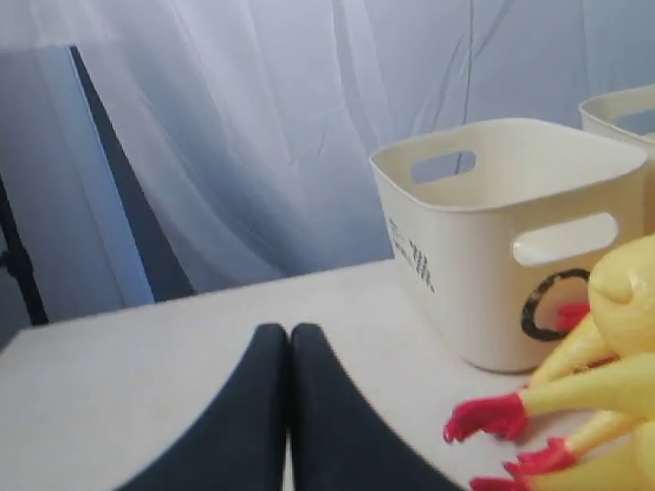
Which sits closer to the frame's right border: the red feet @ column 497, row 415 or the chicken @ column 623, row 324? the chicken
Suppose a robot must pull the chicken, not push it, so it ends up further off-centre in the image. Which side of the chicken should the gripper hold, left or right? right
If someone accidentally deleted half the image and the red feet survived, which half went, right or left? left
